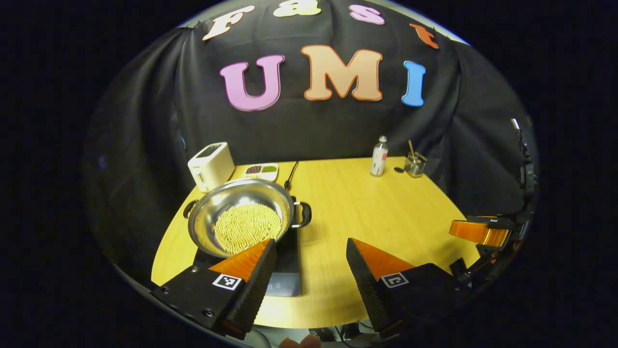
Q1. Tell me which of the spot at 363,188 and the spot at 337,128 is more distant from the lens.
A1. The spot at 337,128 is further.

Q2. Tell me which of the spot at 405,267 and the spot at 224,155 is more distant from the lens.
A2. The spot at 224,155 is further.

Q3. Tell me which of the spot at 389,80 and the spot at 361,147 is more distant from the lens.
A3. The spot at 361,147 is further.

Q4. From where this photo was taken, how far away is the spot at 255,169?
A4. 0.679 m or so.

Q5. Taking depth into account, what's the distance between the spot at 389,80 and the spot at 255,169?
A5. Roughly 0.766 m in a straight line.

